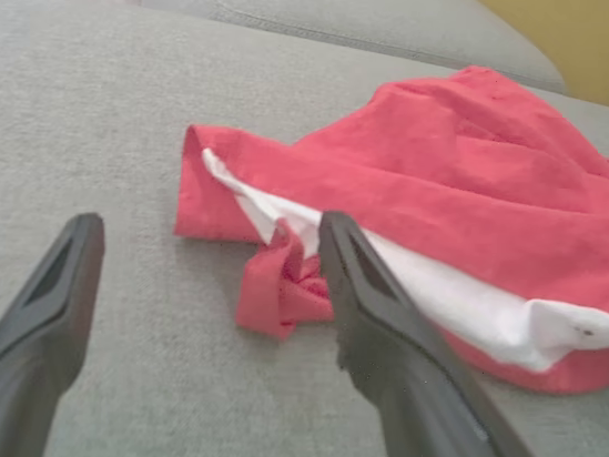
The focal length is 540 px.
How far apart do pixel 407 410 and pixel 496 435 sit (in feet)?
0.038

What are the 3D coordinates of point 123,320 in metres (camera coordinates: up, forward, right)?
(-0.031, 0.180, -0.061)

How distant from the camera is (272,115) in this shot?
30.7 centimetres

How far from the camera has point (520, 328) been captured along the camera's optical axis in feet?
0.704

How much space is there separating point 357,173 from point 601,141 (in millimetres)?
320

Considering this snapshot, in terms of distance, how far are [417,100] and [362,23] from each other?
1.472 ft

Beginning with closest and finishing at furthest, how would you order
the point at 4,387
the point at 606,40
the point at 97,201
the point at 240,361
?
the point at 4,387, the point at 240,361, the point at 97,201, the point at 606,40

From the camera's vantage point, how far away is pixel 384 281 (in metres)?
0.091

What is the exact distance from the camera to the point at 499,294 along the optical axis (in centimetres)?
22.3

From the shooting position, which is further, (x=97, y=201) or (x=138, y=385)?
(x=97, y=201)

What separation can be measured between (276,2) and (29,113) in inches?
18.29

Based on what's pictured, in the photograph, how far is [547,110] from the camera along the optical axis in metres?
0.333

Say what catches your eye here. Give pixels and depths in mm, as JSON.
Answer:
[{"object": "garment", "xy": [496, 205], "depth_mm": 237}]

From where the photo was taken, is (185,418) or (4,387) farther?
(185,418)

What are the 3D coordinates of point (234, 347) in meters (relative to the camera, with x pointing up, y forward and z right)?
(-0.041, 0.189, -0.024)

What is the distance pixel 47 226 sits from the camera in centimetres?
19.3

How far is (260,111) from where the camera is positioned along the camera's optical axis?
0.308m

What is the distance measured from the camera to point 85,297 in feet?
0.280
